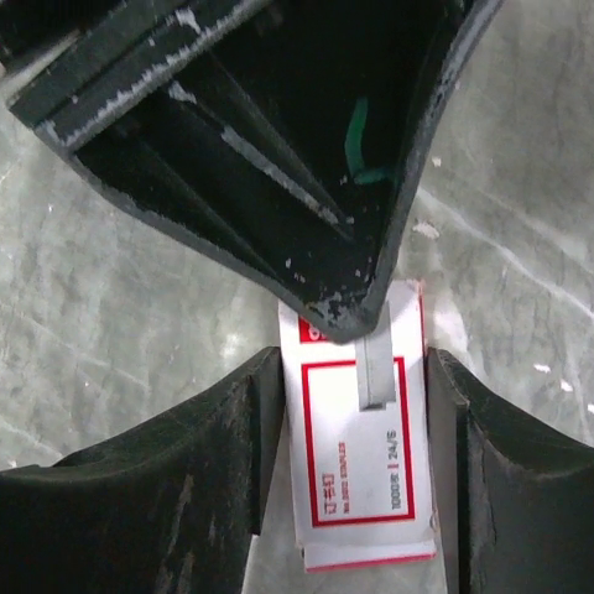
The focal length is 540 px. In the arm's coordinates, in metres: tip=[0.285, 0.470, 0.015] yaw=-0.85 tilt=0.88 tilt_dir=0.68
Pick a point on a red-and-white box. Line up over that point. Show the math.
Red-and-white box: at (363, 507)
Where the gripper would land: (354, 361)
Error right in the image ~ 0.002 m
Error up in the image ~ -0.038 m
Image right, in the arm's axes = (cos(yaw), sin(yaw)) = (cos(-0.85), sin(-0.85)) = (0.660, -0.751)
Image up, in the arm's axes = (-sin(yaw), cos(yaw)) = (0.751, 0.660)
Move = error right * image right + error up * image up = 0.002 * (0.660, -0.751) + (-0.038) * (0.751, 0.660) = (-0.027, -0.027) m
Goal = tip + move = (0.285, 0.470) + (-0.027, -0.027) = (0.258, 0.443) m
Distance to move = sqrt((-0.027)**2 + (-0.027)**2) = 0.038 m
Lined up already (within 0.02 m)? 0.038 >= 0.02, so no
